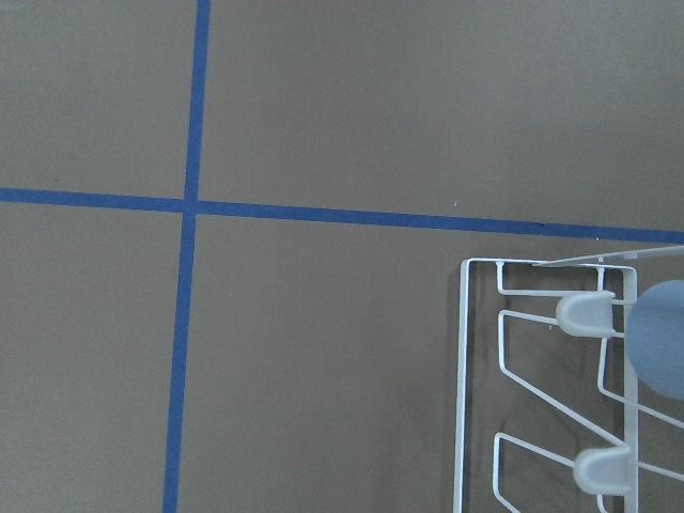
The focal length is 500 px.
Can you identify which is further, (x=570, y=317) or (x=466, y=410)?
(x=466, y=410)

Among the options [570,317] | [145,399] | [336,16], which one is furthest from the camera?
[336,16]

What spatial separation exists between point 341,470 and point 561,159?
0.950ft

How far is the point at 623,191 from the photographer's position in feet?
1.28

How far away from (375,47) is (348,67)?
0.03 m

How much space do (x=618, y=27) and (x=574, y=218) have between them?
163 mm

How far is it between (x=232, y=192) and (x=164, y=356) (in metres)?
0.13

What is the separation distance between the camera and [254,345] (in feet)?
1.19

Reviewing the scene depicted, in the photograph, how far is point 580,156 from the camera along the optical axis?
0.39 meters

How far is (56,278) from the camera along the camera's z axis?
35.6 cm

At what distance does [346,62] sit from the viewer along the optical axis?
1.256 ft

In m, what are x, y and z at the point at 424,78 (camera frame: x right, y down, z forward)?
(0.064, -0.140, 0.386)

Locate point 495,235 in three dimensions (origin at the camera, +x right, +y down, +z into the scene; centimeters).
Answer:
(11.7, -1.8, 38.0)

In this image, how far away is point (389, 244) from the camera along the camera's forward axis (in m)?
0.37

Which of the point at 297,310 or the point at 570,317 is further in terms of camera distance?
the point at 297,310

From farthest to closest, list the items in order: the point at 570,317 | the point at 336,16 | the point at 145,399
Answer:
the point at 336,16 > the point at 145,399 > the point at 570,317

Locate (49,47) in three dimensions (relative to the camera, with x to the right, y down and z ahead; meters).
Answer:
(-0.219, -0.158, 0.369)

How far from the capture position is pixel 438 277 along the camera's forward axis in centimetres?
37.4

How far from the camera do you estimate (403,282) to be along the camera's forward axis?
372 mm

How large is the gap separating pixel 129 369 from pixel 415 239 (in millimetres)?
228

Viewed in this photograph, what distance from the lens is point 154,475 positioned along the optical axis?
0.35m

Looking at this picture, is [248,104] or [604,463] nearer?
[604,463]

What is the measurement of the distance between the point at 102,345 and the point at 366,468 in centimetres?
20.9
